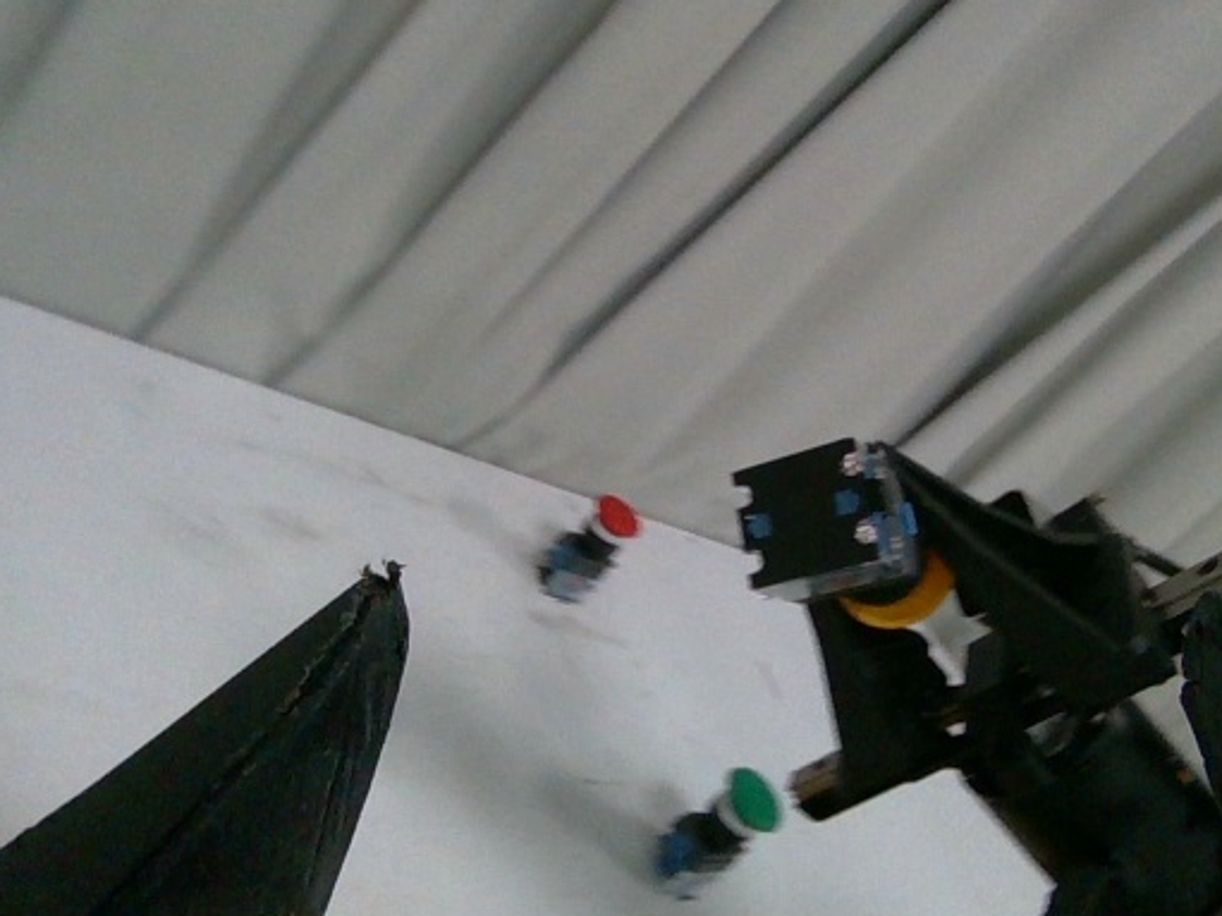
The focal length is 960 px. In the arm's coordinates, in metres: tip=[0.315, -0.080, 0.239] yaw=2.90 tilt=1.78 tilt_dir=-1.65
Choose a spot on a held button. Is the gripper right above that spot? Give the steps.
Held button: pixel (893, 611)
Spot straight below the gripper: below the image
Offset right in the image: about 0.096 m
Offset up in the image: about 0.163 m
Image right, in the arm's axes = (cos(yaw), sin(yaw)) = (cos(2.90), sin(2.90)) = (-0.971, 0.239)
Image up, in the arm's axes = (-sin(yaw), cos(yaw)) = (-0.239, -0.971)
Move = offset right * image right + offset up * image up = 0.096 * (-0.971, 0.239) + 0.163 * (-0.239, -0.971) = (-0.132, -0.135) m
New position = tip + move = (0.315, -0.080) + (-0.132, -0.135) = (0.183, -0.215) m
Distance to move = sqrt((-0.132)^2 + (-0.135)^2) = 0.189 m
Lined up (within 0.02 m)? 0.189 >= 0.02, so no
